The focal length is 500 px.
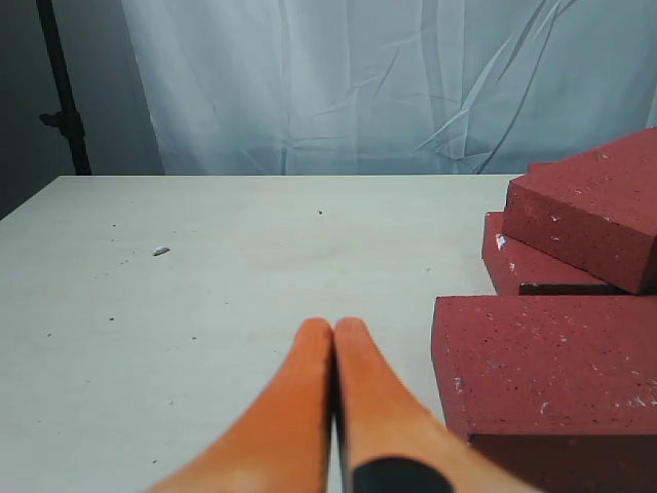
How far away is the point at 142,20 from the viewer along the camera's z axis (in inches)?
26.81

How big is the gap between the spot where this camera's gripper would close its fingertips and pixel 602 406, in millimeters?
231

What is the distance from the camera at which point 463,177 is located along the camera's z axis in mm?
684

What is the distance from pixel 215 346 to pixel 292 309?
0.073m

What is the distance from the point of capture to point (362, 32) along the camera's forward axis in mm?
663

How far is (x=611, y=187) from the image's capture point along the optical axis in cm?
41.0

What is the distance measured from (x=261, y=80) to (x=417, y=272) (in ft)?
1.220

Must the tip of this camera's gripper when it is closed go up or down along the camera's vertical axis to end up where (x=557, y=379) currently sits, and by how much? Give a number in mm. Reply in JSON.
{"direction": "down", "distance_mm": 60}

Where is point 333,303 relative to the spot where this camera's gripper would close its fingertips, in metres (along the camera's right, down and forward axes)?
(0.004, 0.039, 0.328)

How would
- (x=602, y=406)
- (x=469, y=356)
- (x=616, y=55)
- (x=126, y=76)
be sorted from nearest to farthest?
(x=602, y=406), (x=469, y=356), (x=616, y=55), (x=126, y=76)

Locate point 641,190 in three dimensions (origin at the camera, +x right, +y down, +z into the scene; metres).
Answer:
(0.248, -0.026, 0.403)

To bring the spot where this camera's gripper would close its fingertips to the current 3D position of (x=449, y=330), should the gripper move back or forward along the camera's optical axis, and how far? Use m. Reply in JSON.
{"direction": "forward", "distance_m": 0.219}

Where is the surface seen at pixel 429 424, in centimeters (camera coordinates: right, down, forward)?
(1.5, 2.9, 7.4)

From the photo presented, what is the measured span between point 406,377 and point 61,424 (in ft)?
0.782

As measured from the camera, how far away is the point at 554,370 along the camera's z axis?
12.03 inches

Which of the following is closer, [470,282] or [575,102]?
[470,282]

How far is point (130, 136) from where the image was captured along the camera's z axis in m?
0.769

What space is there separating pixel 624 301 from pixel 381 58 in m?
0.439

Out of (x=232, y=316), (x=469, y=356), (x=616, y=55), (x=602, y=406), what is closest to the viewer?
(x=602, y=406)

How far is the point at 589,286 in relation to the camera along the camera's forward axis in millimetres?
380

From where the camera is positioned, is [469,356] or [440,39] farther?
[440,39]

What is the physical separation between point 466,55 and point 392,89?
10.3 cm

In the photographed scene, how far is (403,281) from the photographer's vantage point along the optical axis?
0.473 metres

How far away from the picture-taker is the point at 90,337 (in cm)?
41.9

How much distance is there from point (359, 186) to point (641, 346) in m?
0.400

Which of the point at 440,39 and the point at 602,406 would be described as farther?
the point at 440,39

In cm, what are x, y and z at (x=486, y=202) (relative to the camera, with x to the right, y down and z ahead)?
(19.3, -2.5, 61.4)
